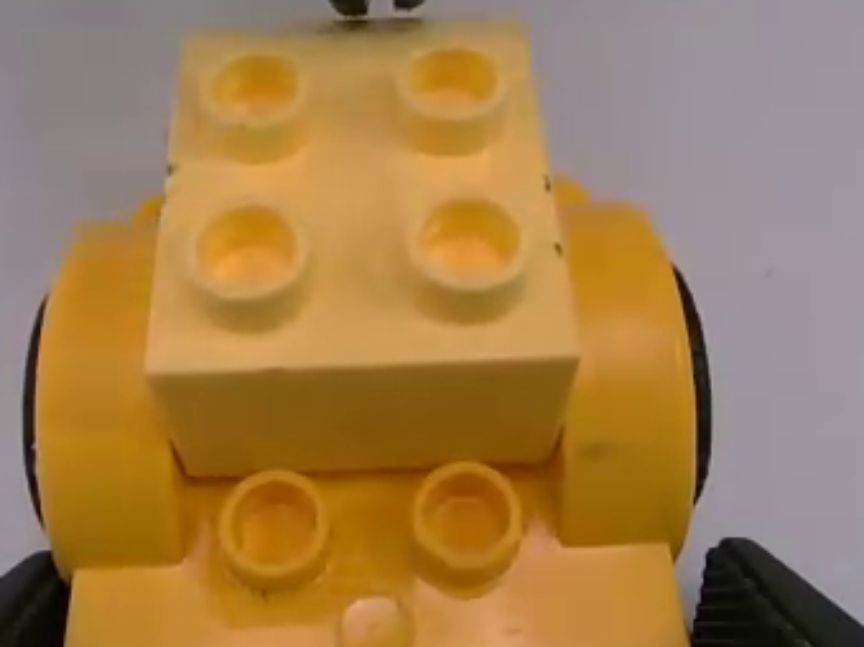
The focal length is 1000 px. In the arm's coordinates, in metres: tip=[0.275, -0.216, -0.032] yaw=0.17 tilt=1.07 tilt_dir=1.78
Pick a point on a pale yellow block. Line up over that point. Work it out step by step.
Pale yellow block: at (363, 220)
Spot straight below the gripper: (394, 602)
Error right in the picture: about 0.000 m
Error up in the picture: about 0.022 m
Picture right, in the arm's axes = (cos(yaw), sin(yaw)) = (cos(0.17), sin(0.17)) = (0.986, 0.169)
Picture up, in the arm's axes = (-sin(yaw), cos(yaw)) = (-0.169, 0.986)
Move = error right * picture right + error up * picture up = 0.000 * (0.986, 0.169) + 0.022 * (-0.169, 0.986) = (-0.004, 0.022) m
Target = tip + move = (0.275, -0.216) + (-0.004, 0.022) = (0.271, -0.194) m
Distance to move = sqrt((-0.004)^2 + 0.022^2) = 0.022 m
Lined up before moving (within 0.02 m)? 0.022 >= 0.02, so no
